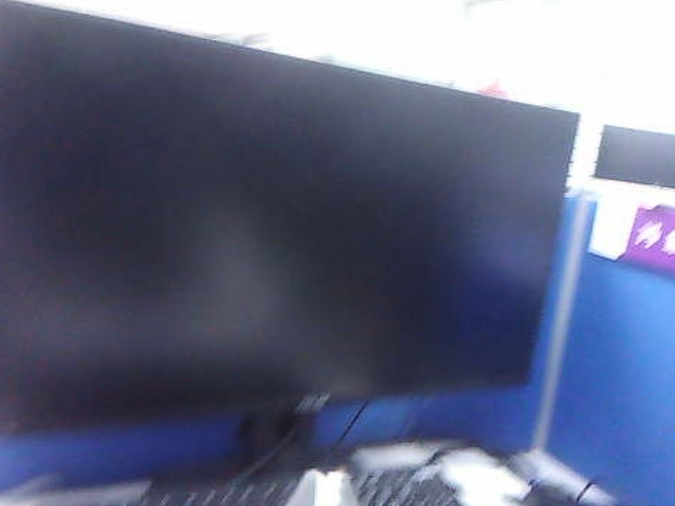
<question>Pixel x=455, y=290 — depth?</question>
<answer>Approximately 733 mm</answer>
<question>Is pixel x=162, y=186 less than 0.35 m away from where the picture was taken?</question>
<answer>Nope</answer>
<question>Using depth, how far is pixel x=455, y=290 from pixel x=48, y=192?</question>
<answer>Approximately 421 mm</answer>
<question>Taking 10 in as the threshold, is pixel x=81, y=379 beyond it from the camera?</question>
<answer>Yep</answer>
